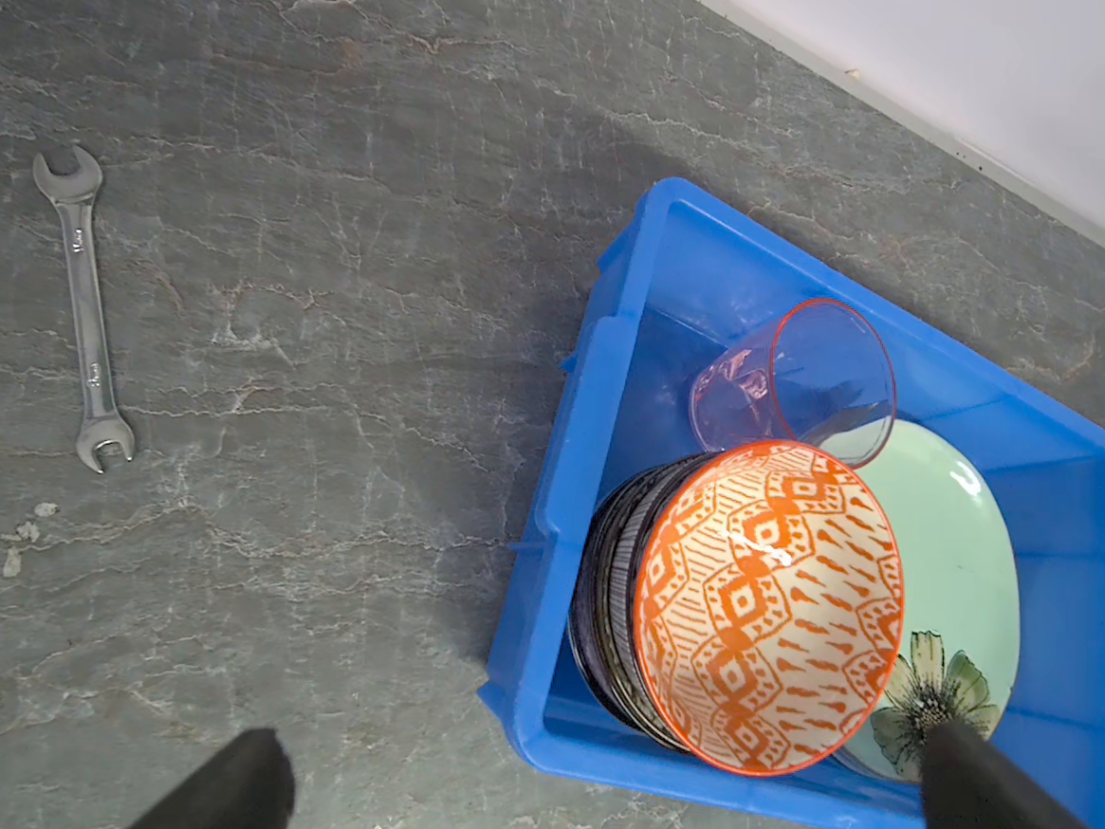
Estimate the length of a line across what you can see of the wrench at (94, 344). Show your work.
Actual span ≈ 12.0 cm
Endpoints: (67, 171), (112, 453)
Span in pixels = sqrt((112 - 67)^2 + (453 - 171)^2) = 286 px
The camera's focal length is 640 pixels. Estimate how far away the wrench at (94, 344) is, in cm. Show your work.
Depth = focal length * actual span / span in pixels = 640 * 12.0 / 286 = 26.9 cm
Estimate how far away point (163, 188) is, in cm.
30.3
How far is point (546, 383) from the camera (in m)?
0.365
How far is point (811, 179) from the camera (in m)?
0.483
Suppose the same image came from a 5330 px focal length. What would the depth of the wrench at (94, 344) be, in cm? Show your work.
Depth = focal length * actual span / span in pixels = 5330 * 12.0 / 286 = 223.6 cm
